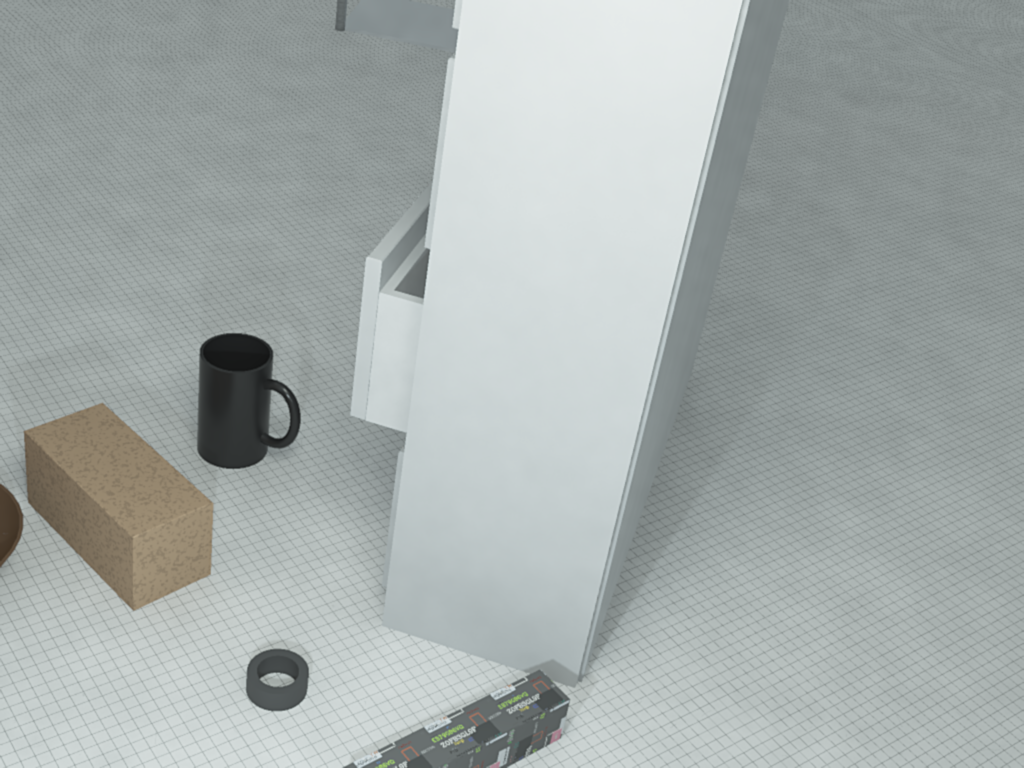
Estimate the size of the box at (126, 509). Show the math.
Physical size ≈ 18.5 cm
Endpoints: (41, 425), (197, 580)
Apparent size = sqrt((197 - 41)^2 + (580 - 425)^2) = 220 px
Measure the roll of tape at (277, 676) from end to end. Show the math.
Physical size ≈ 4.9 cm
Endpoints: (277, 649), (277, 711)
Apparent size = 711 - 649 = 62 px
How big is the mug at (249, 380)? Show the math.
Physical size ≈ 12.1 cm
Endpoints: (249, 334), (249, 466)
Apparent size = 466 - 334 = 132 px
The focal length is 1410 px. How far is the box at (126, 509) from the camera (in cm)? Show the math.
Depth = focal length * physical size / apparent size = 1410 * 18.5 / 220 = 118.6 cm
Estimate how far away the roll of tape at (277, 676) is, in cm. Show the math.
Depth = focal length * physical size / apparent size = 1410 * 4.9 / 62 = 111.4 cm
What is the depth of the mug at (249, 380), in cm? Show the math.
Depth = focal length * physical size / apparent size = 1410 * 12.1 / 132 = 129.2 cm
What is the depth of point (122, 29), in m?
2.098
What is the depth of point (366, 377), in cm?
106.4
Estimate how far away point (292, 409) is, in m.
1.260
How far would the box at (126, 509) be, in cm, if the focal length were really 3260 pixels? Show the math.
Depth = focal length * physical size / apparent size = 3260 * 18.5 / 220 = 274.1 cm
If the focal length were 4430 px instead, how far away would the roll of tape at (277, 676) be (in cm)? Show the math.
Depth = focal length * physical size / apparent size = 4430 * 4.9 / 62 = 350.1 cm
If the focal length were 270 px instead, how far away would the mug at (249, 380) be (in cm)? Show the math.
Depth = focal length * physical size / apparent size = 270 * 12.1 / 132 = 24.8 cm
